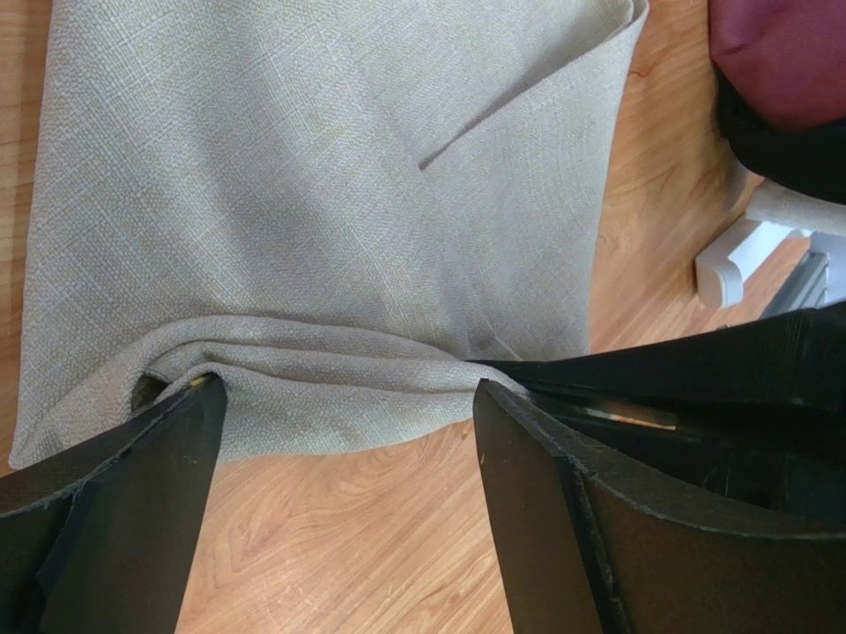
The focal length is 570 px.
Lining my fingers up with the plain beige woven napkin at (322, 179) takes a sideways move of 7 mm left.
Distance from the claw tips to the maroon garment at (807, 54) is estimated at 354 mm.
Projected onto the approach axis, the distance from the fingertips to the plain beige woven napkin at (322, 179) comes to 61 mm.
